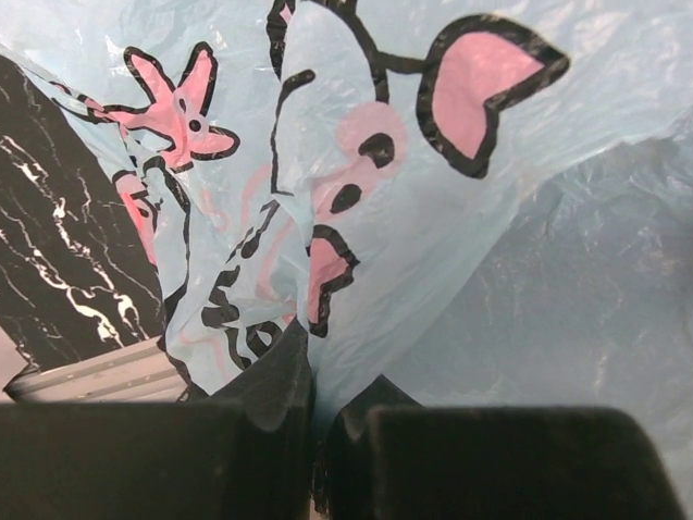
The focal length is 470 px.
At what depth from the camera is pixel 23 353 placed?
0.486m

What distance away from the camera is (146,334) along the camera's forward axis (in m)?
0.447

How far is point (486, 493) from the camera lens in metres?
0.030

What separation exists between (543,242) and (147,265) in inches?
12.71

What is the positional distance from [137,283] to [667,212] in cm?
39.4

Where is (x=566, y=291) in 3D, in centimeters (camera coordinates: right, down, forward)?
(11.1, 1.6, 24.2)

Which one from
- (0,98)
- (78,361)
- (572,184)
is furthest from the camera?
(78,361)

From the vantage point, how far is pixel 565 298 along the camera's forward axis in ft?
0.797

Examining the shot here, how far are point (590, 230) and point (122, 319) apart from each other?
0.401 m

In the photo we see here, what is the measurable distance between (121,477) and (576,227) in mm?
242

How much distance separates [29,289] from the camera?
1.451 ft

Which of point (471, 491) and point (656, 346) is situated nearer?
point (471, 491)

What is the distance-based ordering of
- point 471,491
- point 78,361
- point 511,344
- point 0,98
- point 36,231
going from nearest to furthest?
point 471,491, point 511,344, point 0,98, point 36,231, point 78,361

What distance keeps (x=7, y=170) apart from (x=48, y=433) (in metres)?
0.450

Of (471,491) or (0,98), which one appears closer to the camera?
(471,491)

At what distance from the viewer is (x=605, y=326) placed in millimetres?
245

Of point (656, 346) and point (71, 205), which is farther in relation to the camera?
point (71, 205)

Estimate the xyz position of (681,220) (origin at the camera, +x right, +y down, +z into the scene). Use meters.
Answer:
(0.157, -0.019, 0.226)

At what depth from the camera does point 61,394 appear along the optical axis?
0.512 m

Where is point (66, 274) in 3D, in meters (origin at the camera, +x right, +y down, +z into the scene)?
(-0.262, 0.014, 0.425)

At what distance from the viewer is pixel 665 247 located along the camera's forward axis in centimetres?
23.2

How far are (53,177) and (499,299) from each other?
361mm

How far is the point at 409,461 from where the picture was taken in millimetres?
31
